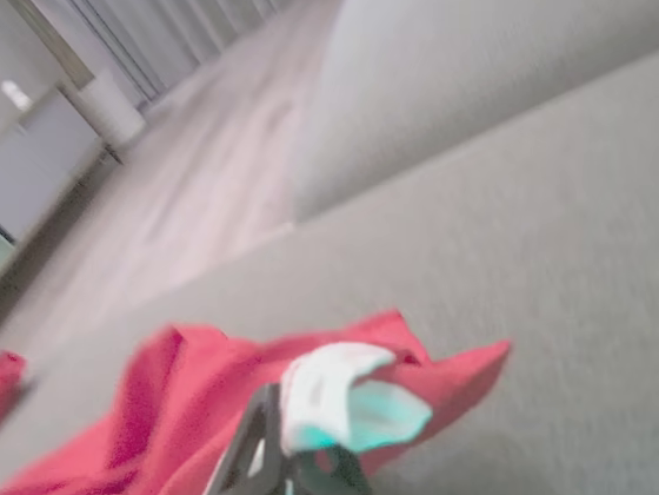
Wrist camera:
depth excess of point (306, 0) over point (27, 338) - 5.0 feet
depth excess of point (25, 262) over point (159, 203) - 1.9 feet
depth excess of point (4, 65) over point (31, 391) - 8.5 feet
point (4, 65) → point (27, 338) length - 6.1 feet
